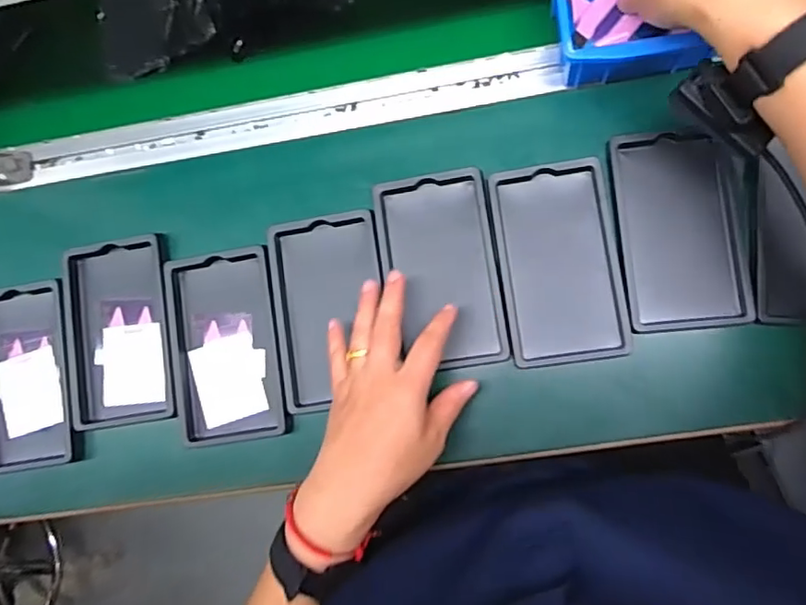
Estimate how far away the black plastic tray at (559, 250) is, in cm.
46.4
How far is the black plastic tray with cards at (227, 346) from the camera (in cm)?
47.9
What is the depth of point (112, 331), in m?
0.485
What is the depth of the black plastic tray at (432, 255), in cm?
46.7
